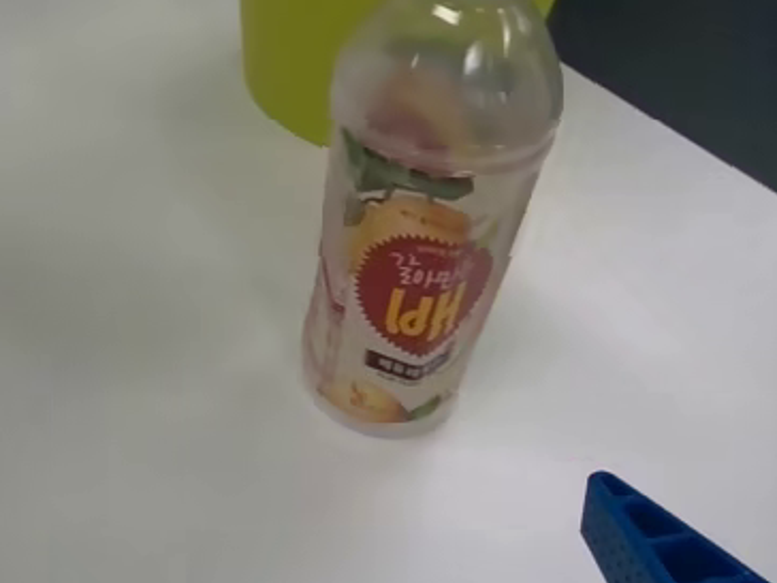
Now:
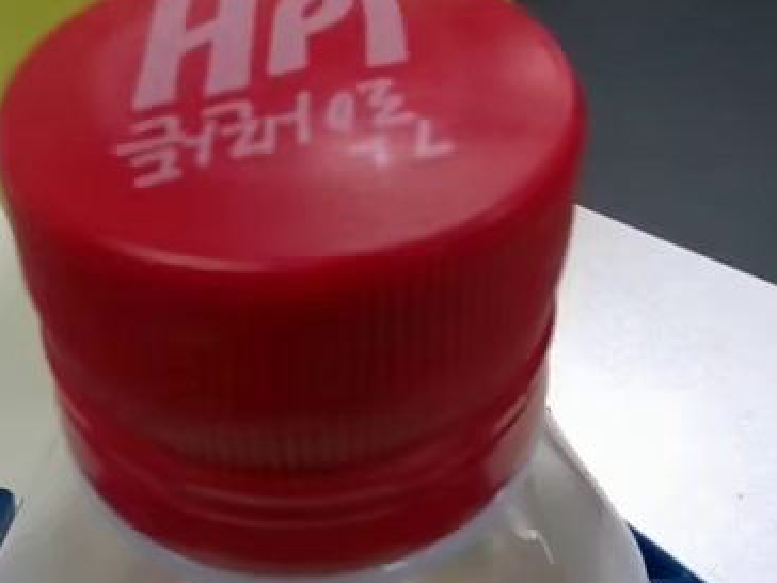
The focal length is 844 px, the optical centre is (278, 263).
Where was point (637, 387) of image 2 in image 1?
[616, 198]
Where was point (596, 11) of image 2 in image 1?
[699, 6]
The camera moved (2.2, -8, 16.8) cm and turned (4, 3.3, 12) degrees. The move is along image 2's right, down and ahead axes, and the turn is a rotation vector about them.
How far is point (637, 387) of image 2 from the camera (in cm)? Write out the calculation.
In image 1: (616, 198)
Lens distortion: small
Corrected for the turn = (616, 198) rotated by (-4, -3.3, -12) degrees = (545, 195)
Disparity in y = 195 - 387 = -192 px
Pixels from centre = 195 - 263 = -68 px
Depth = (focal length × move down - pixels from centre × move ahead) / disparity = (844 × (-8) - (-68) × 16.8) / (-192) = (-6752 - (-1142.4)) / (-192) = -5609.6 / (-192) = 29.2 cm
